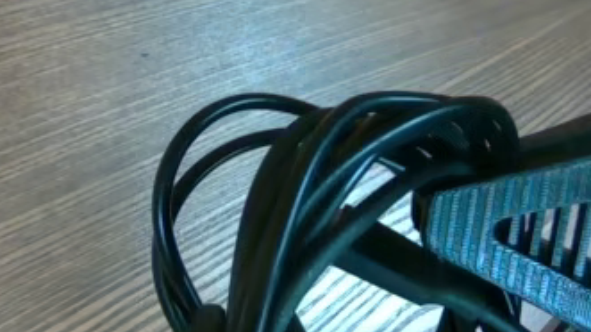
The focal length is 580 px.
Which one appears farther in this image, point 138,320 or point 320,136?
point 138,320

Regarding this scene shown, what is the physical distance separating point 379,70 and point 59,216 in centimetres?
19.3

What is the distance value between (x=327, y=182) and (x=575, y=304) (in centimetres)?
6.5

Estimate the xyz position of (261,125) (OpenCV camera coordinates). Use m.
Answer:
(-0.017, -0.020, 0.283)

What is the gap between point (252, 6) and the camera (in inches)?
10.82

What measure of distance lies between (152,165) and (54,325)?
2.96 inches

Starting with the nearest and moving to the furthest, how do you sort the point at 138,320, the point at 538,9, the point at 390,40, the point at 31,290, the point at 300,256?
the point at 300,256, the point at 31,290, the point at 138,320, the point at 390,40, the point at 538,9

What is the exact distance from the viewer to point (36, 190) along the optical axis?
0.714ft

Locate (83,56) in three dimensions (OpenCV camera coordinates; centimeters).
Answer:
(-8.6, -4.4, 22.5)

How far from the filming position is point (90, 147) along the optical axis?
23.0cm

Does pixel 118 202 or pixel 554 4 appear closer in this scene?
pixel 118 202

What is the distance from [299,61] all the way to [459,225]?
0.189m

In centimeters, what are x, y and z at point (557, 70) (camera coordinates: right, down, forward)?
(20.1, -7.4, 45.8)

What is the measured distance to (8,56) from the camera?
0.679ft

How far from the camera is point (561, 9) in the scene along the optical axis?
455 millimetres

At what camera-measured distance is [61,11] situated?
0.716 feet

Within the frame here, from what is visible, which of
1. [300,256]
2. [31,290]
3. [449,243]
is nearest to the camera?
[300,256]

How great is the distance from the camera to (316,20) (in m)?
0.301

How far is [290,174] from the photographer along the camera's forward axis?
0.097 metres

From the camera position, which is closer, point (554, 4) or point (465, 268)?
point (465, 268)

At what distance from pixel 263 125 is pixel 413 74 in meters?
0.115

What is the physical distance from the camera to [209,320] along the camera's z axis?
0.283 feet
